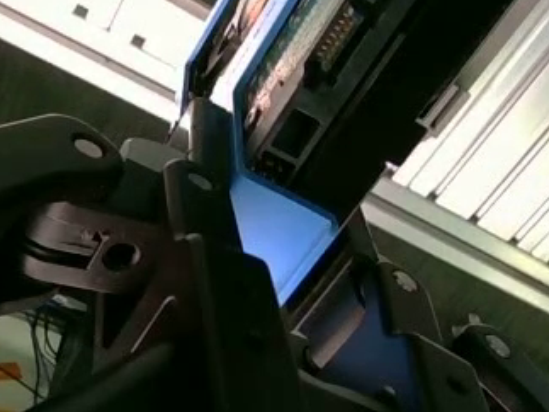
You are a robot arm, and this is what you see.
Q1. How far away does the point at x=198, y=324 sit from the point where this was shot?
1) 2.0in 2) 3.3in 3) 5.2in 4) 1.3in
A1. 2

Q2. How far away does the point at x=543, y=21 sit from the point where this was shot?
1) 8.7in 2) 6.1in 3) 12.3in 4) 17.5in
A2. 4

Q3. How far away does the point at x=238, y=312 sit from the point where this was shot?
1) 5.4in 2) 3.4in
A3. 2

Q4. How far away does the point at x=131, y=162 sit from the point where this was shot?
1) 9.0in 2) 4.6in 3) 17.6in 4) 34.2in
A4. 2

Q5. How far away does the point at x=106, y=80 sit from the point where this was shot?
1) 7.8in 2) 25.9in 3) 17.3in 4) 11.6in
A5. 3

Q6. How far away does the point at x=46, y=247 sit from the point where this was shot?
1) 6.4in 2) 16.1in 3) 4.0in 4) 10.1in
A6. 3

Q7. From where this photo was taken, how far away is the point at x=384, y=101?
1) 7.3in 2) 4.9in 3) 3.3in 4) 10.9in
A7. 2

